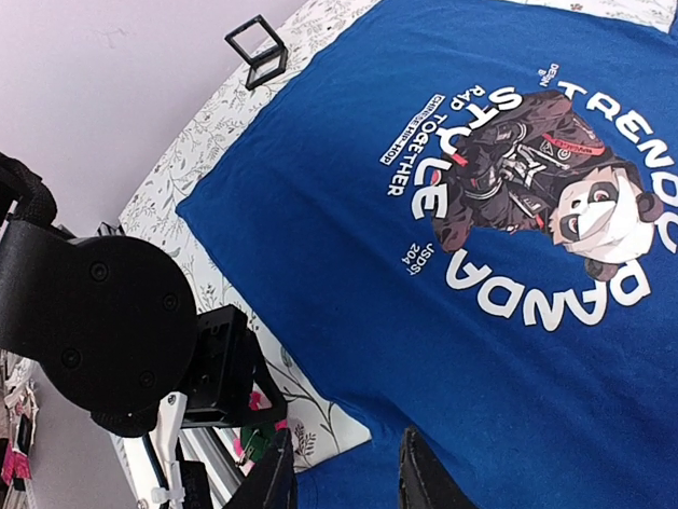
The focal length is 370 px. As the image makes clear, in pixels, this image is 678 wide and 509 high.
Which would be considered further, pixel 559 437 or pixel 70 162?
pixel 70 162

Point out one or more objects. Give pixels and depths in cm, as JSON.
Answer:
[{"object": "small dark square tray", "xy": [257, 51], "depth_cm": 58.1}]

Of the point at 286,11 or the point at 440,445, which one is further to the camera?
the point at 286,11

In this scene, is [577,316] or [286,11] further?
[286,11]

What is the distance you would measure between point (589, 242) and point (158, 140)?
66.8 centimetres

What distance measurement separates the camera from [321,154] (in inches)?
14.42

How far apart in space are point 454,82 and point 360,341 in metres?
0.261

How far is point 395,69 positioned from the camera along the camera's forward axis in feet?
1.229

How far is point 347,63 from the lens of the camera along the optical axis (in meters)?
0.423

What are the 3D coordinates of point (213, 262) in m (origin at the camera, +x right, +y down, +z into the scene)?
(-0.132, 0.009, 0.375)

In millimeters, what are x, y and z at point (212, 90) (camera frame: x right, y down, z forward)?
(-236, -307, 614)

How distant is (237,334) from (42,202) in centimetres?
12.8

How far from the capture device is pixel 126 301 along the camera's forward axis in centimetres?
10.1

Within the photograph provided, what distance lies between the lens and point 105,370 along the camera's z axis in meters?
0.095

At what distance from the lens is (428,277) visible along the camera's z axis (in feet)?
0.844

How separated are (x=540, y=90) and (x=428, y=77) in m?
0.119

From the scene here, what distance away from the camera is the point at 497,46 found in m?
0.319

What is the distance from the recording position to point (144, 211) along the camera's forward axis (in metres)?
0.522
